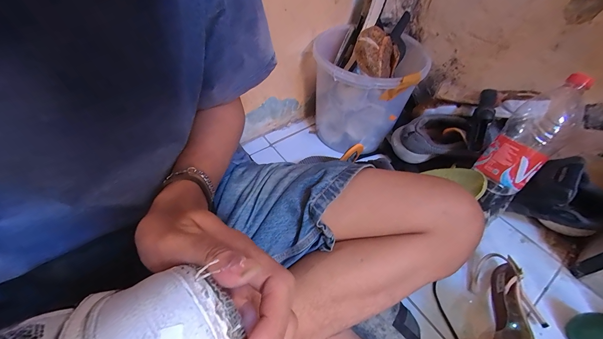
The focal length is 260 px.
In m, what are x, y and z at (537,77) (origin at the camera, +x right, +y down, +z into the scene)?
(0.491, -0.191, 0.534)

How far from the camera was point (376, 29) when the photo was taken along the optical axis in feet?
1.492

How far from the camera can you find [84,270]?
9.07 inches

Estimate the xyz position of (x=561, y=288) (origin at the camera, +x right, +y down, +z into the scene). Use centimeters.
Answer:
(47.7, 21.8, 47.1)

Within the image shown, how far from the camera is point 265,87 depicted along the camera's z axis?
2.006ft

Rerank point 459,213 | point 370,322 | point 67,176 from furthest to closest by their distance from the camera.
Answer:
point 370,322
point 459,213
point 67,176

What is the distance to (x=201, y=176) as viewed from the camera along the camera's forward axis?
249 millimetres

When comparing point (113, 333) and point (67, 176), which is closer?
point (113, 333)

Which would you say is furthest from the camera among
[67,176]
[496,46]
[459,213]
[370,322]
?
[496,46]

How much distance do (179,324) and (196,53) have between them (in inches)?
9.07

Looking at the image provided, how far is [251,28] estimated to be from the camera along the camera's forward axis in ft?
0.999

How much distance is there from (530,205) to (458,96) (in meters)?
0.261

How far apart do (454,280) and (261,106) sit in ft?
1.794

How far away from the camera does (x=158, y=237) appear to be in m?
0.156

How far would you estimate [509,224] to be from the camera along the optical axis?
21.79 inches

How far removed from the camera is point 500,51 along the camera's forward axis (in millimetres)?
547

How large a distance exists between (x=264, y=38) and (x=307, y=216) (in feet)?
0.775

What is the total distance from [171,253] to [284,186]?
232 millimetres

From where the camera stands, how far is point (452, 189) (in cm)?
32.6

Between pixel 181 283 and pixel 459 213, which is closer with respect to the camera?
pixel 181 283

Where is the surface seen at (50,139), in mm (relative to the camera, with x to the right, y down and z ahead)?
(-170, -20, 174)

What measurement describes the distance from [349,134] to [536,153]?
1.129 ft

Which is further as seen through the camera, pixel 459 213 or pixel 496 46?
pixel 496 46
